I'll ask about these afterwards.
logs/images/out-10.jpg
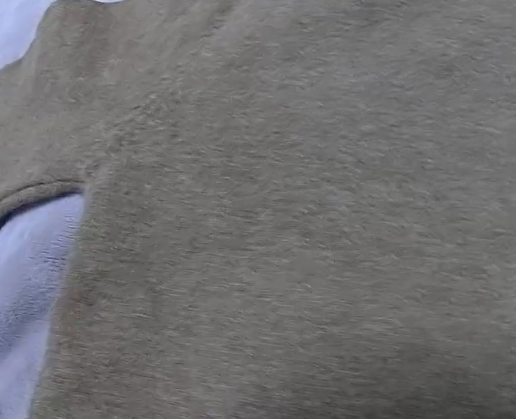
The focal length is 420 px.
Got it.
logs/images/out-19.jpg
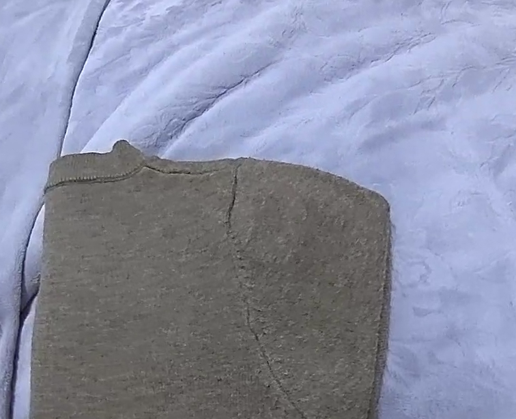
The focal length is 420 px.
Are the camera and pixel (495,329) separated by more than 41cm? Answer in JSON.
{"result": false}
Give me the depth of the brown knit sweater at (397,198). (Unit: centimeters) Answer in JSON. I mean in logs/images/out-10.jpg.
{"result_cm": 14.2}
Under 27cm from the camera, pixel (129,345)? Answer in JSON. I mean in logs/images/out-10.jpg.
{"result": true}
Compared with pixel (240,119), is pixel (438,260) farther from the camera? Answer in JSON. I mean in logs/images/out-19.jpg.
{"result": false}
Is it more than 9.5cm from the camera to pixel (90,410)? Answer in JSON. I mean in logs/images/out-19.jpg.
{"result": true}
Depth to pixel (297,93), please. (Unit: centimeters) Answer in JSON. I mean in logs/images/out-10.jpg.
{"result_cm": 16.9}
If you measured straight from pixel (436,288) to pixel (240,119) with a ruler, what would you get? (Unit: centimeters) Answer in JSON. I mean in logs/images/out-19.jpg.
{"result_cm": 14.5}
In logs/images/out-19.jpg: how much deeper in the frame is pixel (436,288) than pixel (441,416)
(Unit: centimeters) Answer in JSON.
{"result_cm": 3.0}
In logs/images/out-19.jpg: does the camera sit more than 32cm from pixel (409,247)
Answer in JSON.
{"result": false}
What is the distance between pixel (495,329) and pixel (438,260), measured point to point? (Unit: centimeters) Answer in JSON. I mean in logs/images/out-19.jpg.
{"result_cm": 4.4}
